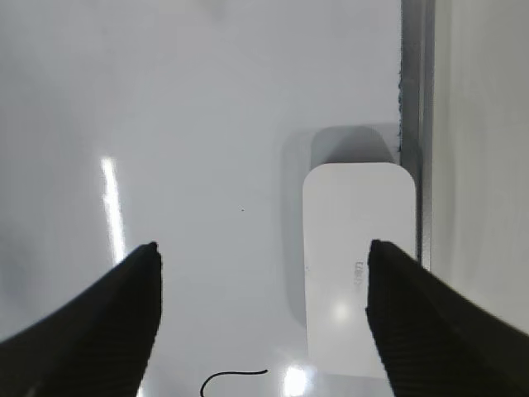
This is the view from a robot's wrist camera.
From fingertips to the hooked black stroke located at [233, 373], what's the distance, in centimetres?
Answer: 21.3 cm
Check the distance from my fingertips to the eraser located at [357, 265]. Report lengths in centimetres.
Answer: 13.2 cm
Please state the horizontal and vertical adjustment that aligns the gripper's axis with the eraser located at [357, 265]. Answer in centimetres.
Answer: 5.7 cm right, then 6.9 cm down
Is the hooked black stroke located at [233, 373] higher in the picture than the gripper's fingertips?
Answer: no
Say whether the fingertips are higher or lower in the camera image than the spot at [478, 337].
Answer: higher
